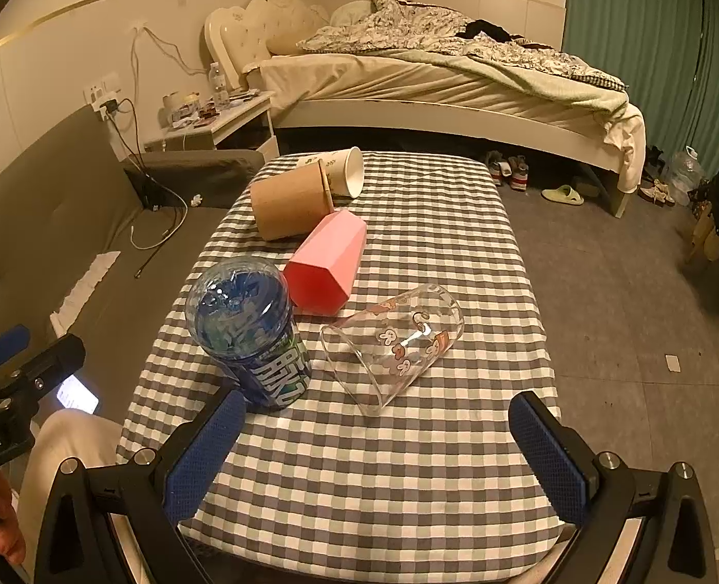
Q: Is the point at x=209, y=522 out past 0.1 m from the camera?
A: Yes
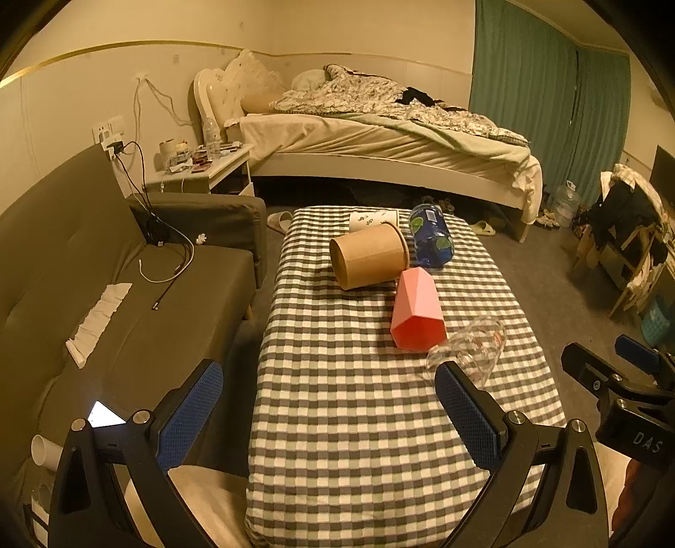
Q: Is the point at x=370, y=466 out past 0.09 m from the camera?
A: Yes
